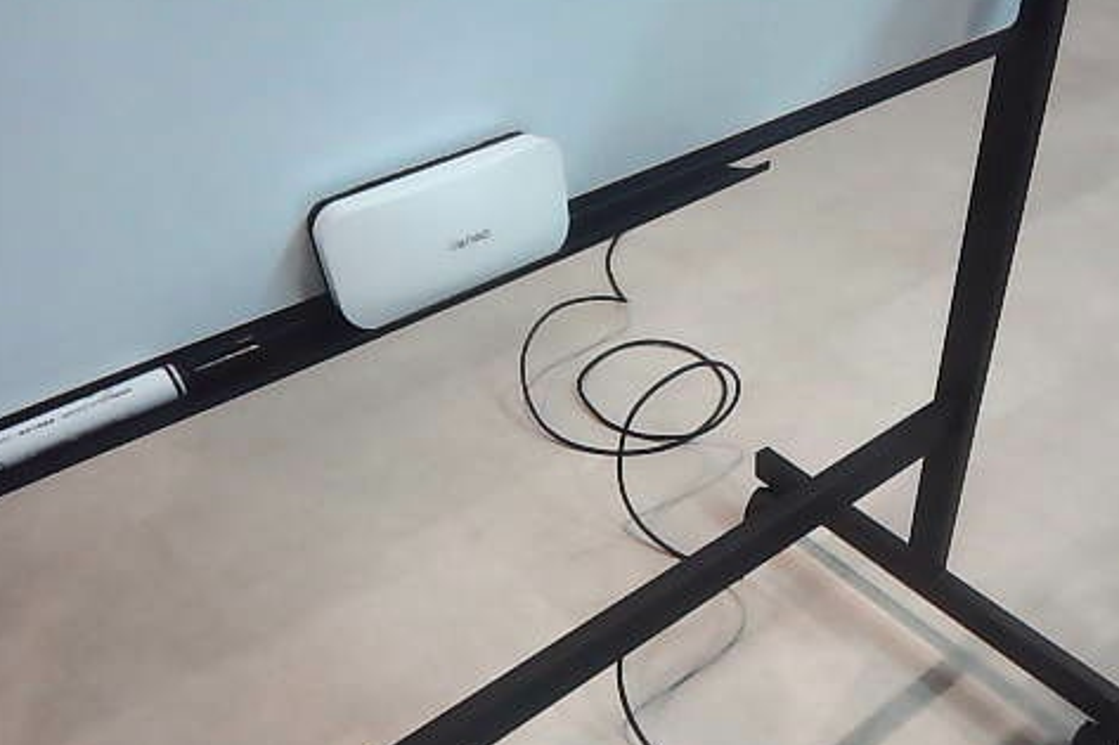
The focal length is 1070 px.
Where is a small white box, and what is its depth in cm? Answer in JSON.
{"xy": [419, 235], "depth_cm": 50.2}
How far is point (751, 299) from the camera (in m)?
1.76
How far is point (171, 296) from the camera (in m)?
0.47
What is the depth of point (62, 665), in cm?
125.2
